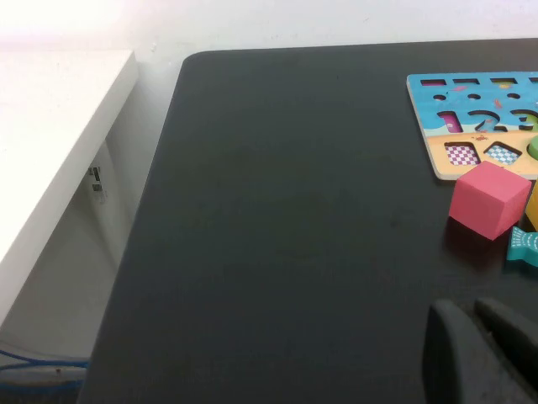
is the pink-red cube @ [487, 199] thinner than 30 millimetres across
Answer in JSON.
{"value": false}
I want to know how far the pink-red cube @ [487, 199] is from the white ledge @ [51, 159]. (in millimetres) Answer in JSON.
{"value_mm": 367}
